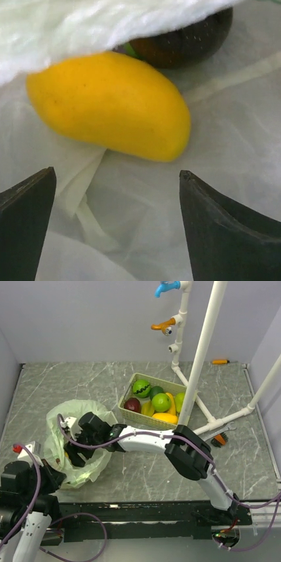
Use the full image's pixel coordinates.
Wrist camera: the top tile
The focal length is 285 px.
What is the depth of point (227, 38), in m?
0.190
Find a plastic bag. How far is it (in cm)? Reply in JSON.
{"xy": [269, 155], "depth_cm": 17.9}
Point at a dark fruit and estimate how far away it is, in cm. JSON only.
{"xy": [181, 41], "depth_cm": 17.7}
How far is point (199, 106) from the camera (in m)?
0.195
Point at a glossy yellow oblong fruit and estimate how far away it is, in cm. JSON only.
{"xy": [109, 106], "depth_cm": 16.6}
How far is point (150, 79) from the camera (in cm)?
16.8
